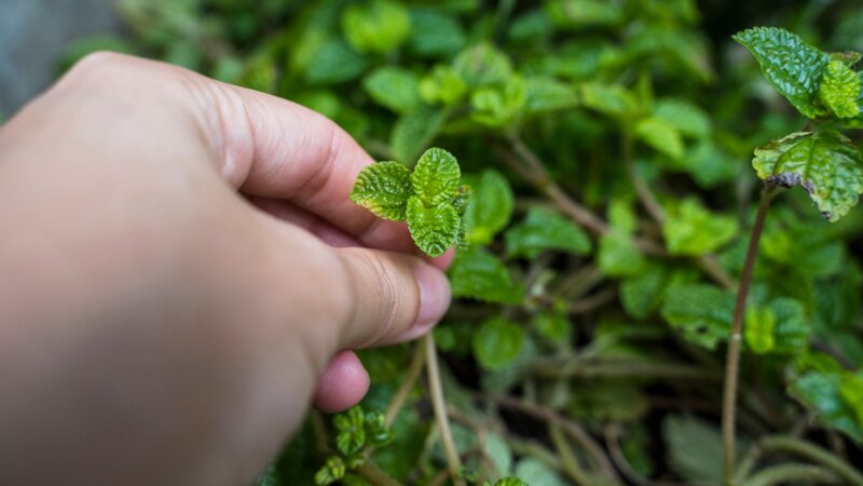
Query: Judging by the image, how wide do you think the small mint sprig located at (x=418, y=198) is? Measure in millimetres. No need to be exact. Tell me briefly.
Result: Just about 31 mm.
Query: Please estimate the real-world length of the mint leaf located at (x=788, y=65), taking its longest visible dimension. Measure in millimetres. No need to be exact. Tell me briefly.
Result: Around 30 mm, longest side.
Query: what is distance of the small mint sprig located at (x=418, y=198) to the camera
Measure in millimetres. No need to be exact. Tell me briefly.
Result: Somewhere near 291 mm.
